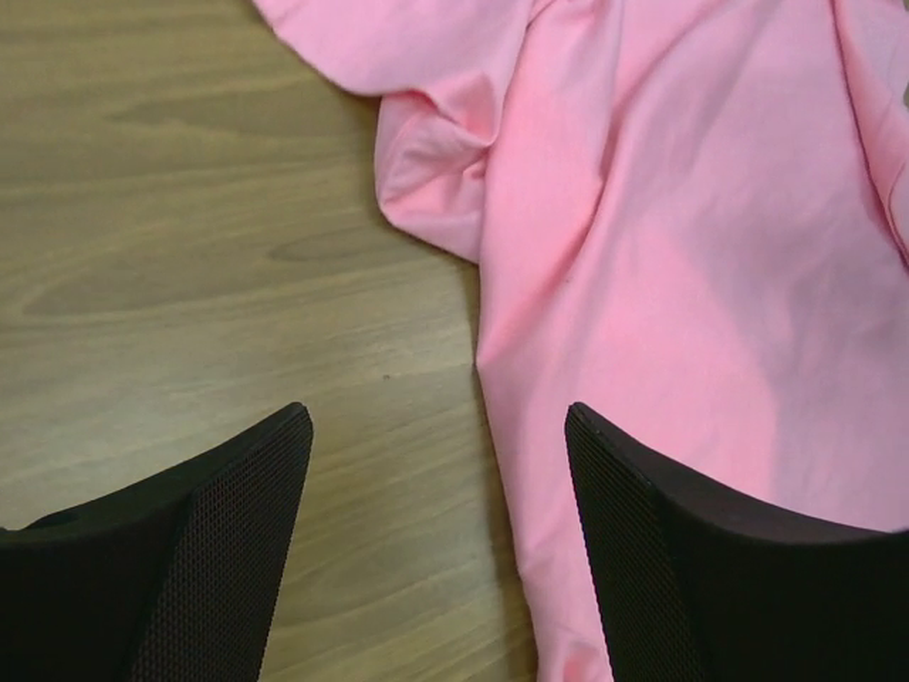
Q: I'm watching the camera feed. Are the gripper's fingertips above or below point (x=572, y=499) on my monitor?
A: Above.
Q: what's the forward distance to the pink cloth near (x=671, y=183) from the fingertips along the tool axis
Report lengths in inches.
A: 7.9 inches.
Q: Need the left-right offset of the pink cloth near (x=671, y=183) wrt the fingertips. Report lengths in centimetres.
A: Right 13.3 centimetres.
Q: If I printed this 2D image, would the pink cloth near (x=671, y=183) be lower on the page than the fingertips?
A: No.
